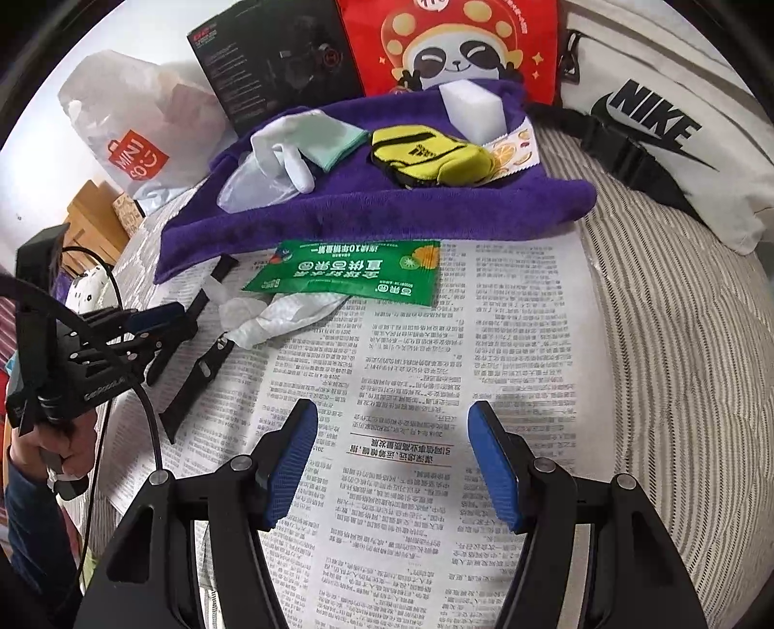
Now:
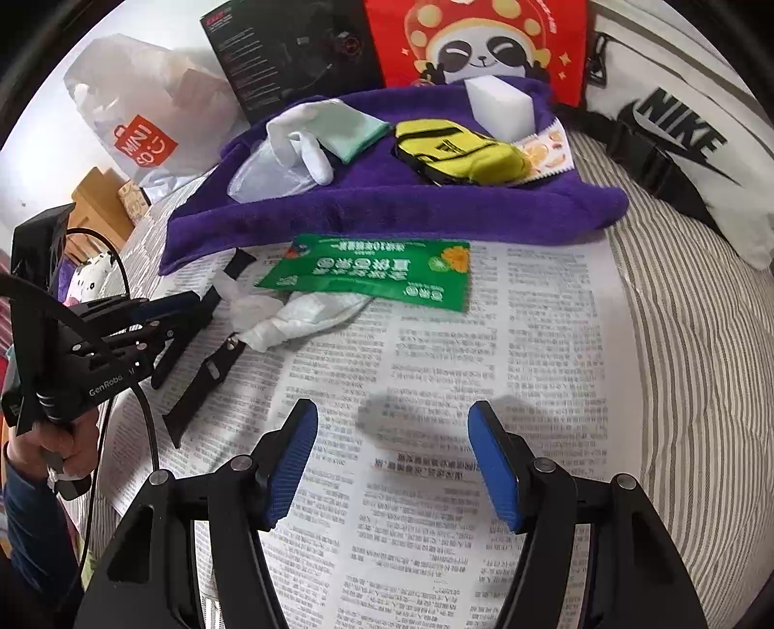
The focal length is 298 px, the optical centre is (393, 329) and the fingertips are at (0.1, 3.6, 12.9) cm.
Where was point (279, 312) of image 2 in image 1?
[263, 312]
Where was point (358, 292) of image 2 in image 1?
[335, 291]
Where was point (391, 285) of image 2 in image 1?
[364, 283]
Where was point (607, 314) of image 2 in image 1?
[575, 302]
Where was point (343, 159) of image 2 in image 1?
[323, 168]
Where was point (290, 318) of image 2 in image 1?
[273, 317]
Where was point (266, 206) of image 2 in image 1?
[252, 215]
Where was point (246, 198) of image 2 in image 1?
[235, 208]
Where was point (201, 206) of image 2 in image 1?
[193, 217]
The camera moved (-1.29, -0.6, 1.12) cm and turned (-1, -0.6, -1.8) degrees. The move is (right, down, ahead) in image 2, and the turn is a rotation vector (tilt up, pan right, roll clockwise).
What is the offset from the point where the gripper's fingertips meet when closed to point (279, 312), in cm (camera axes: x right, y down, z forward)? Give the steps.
In image 1: (263, 312)
Lens distortion: too large to triangulate
Estimated depth ≈ 15.9 cm
Right of the camera ≈ -6.4 cm
Down from the camera ≈ -1.0 cm
From the fingertips = (right, down, depth) - fingertips = (-6.4, -1.0, 15.9) - (0.1, 3.6, 12.9) = (-6.5, -4.6, 3.0) cm
Between the fingers? no
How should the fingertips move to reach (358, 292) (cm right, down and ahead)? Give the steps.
In image 1: (335, 291)
Lens distortion: small
Corrected for the turn = (335, 291) rotated by (1, 0.6, 1.8) degrees = (339, 284)
Disparity in x = 339 - 358 = -19 px
Pixels from centre = 339 - 393 = -54 px
Depth = (focal length × move right - pixels from centre × move ahead) / disparity = (298 × (-1.29) - (-54) × 1.12) / (-19) = (-384.42 - (-60.48)) / (-19) = -323.94 / (-19) = 17.0 cm
Right of the camera = (x - centre x) × depth / focal length = (358 - 393) × 17.0 / 298 = -2.0 cm
Down from the camera = (y - centre y) × depth / focal length = (292 - 329) × 17.0 / 298 = -2.1 cm
From the fingertips = (right, down, depth) - fingertips = (-2.0, -2.1, 17.0) - (0.1, 3.6, 12.9) = (-2.1, -5.7, 4.1) cm
Between the fingers? no
